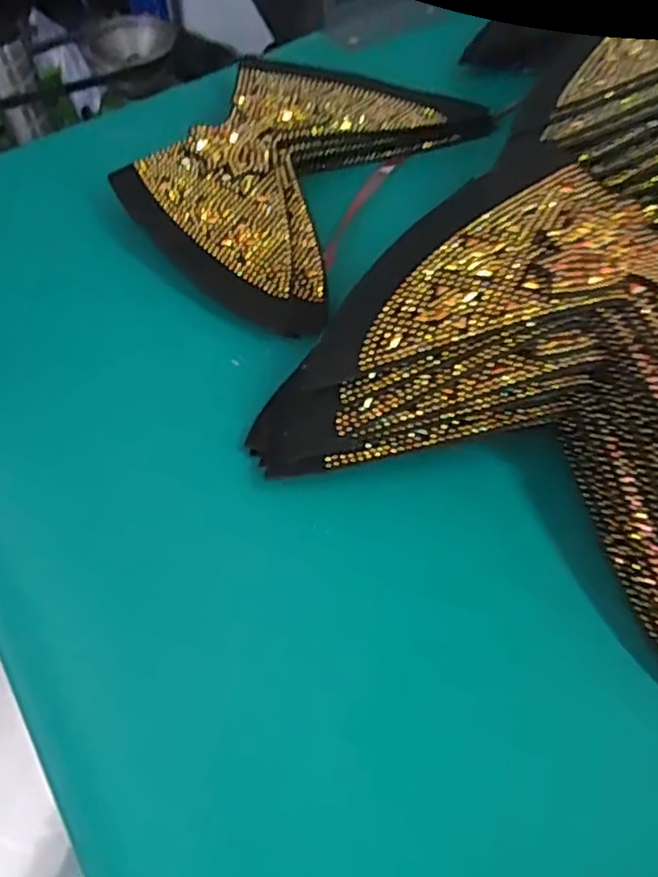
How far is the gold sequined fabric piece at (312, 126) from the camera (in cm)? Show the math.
Edge pixels: (449, 96), (252, 324)
Physical span: about 17.8 cm
Apparent span = sqrt((449 - 252)^2 + (324 - 96)^2) = 301 px
Focal length: about 700 px
Depth = focal length * physical span / apparent span = 700 * 17.8 / 301 = 41.4 cm
